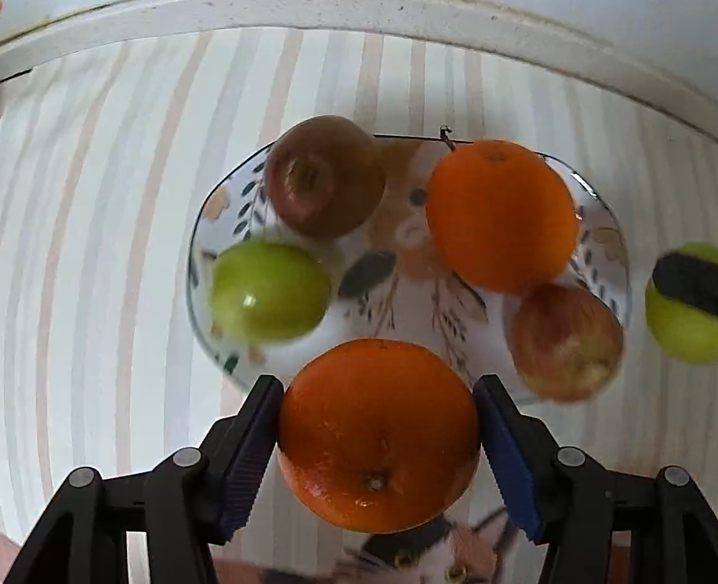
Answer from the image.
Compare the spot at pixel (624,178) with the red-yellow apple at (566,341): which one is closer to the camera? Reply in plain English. In the depth comparison of the spot at pixel (624,178) and the red-yellow apple at (566,341), the closer one is the red-yellow apple at (566,341).
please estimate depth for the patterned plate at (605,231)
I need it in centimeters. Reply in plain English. In camera coordinates, the patterned plate at (605,231) has a depth of 22.0 cm.
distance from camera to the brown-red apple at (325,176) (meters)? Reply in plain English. Measured from the camera, the brown-red apple at (325,176) is 0.169 m away.
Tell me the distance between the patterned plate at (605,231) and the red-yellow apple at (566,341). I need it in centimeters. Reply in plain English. In the real scene, the patterned plate at (605,231) and the red-yellow apple at (566,341) are separated by 11.2 cm, point to point.
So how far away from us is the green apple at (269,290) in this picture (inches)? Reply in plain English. The green apple at (269,290) sits 6.6 in from the camera.
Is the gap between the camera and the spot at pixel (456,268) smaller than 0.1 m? Nope.
